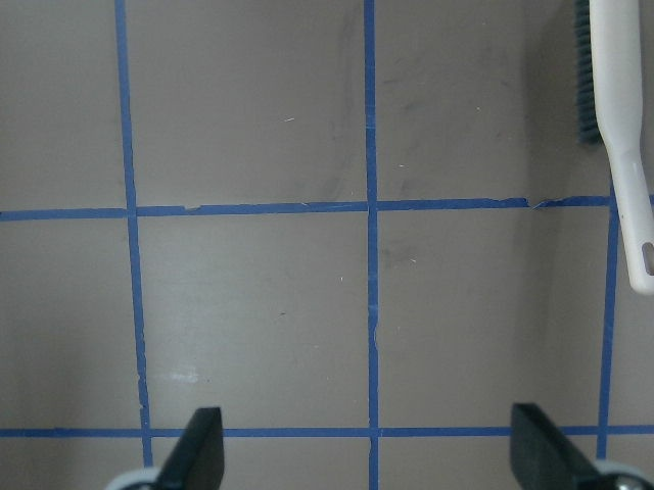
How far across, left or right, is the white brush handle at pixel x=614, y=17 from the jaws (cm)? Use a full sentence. Taken left-right from the claw, the white brush handle at pixel x=614, y=17 is located 22.2 cm right.
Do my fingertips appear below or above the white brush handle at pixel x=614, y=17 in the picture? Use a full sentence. The fingertips appear below the white brush handle at pixel x=614, y=17 in the picture.
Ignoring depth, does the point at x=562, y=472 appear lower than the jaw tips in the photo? Yes.
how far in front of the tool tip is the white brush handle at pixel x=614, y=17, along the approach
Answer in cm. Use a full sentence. Ignoring sideways offset, the white brush handle at pixel x=614, y=17 is ahead of the fingertips along the gripper's axis by 25.7 cm.
